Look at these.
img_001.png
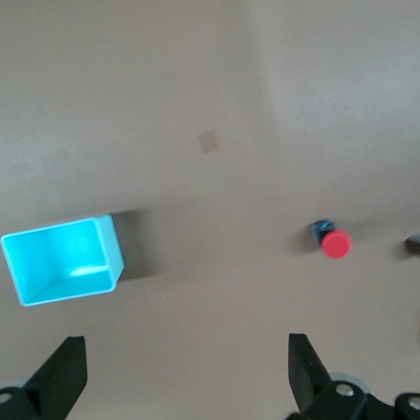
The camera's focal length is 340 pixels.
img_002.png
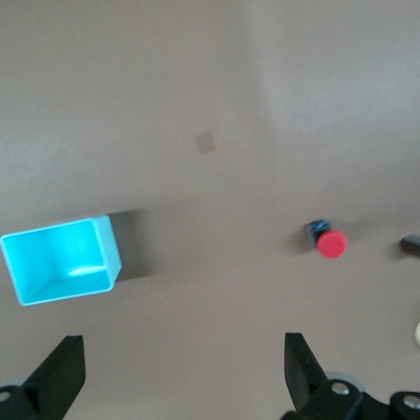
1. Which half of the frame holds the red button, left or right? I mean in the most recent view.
Right
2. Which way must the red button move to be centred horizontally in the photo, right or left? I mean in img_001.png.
Left
